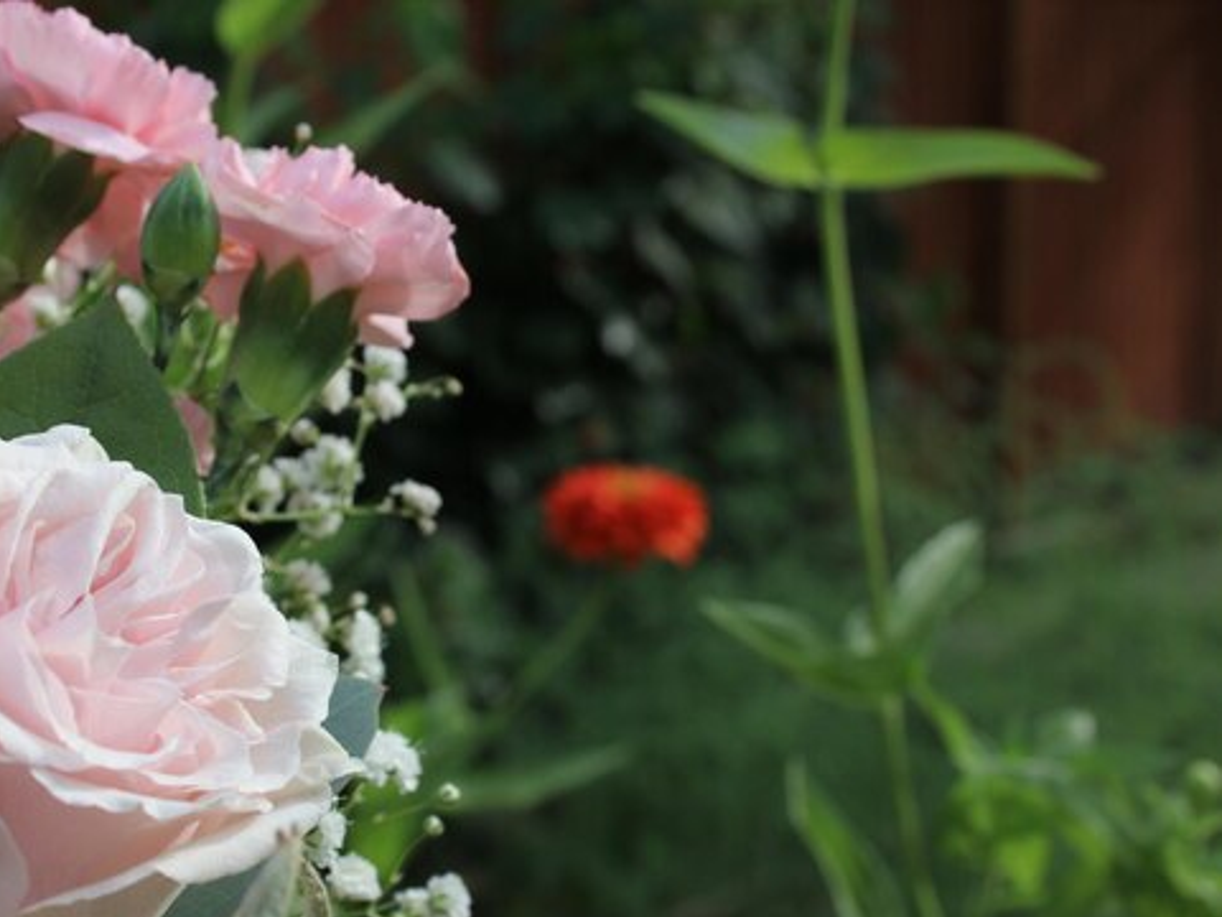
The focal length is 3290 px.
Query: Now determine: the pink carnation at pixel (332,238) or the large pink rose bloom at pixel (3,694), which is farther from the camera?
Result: the pink carnation
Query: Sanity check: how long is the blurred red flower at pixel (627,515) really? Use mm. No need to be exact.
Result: 57 mm
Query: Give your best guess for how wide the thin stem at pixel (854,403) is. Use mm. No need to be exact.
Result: 6 mm
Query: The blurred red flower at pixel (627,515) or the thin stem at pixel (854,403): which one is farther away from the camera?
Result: the blurred red flower
